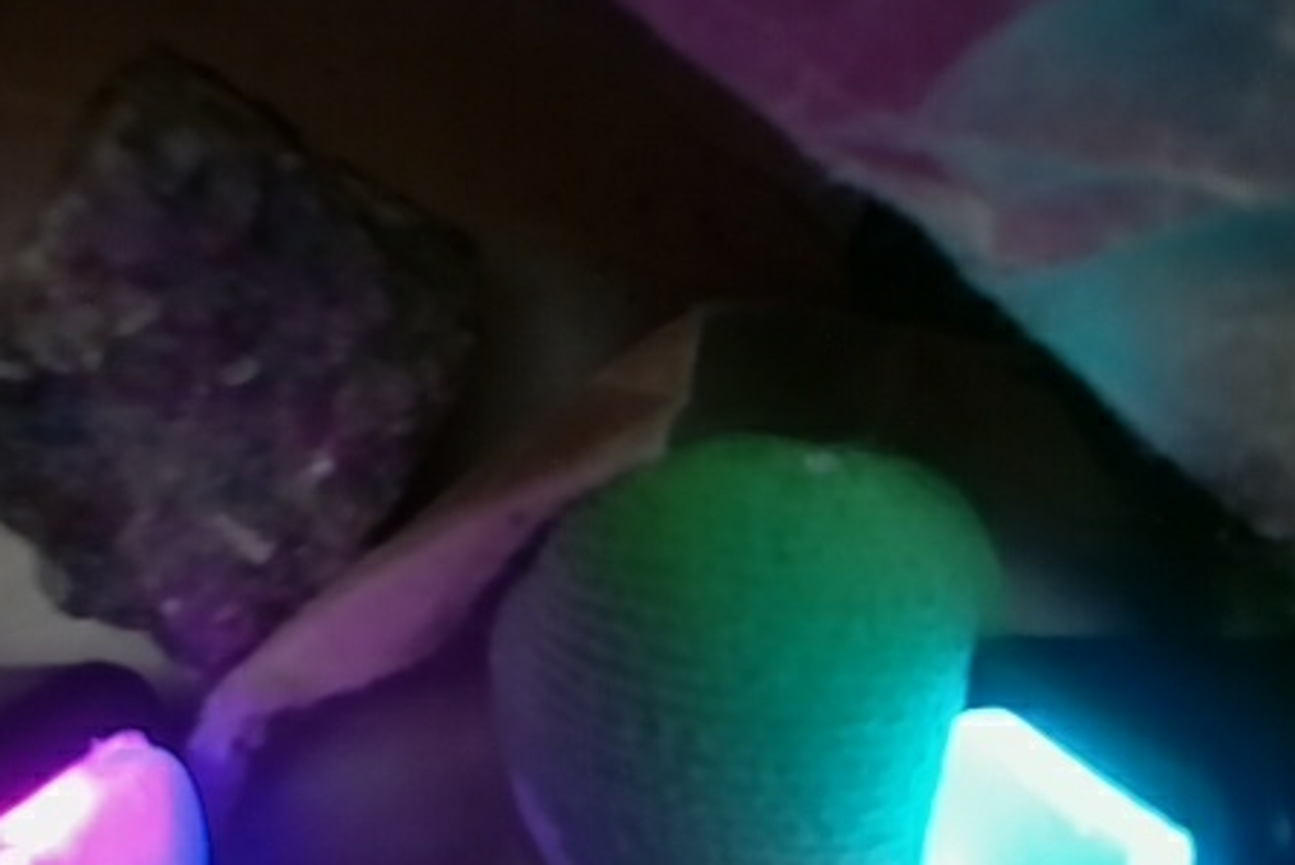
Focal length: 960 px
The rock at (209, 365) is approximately 2.4 cm in width.
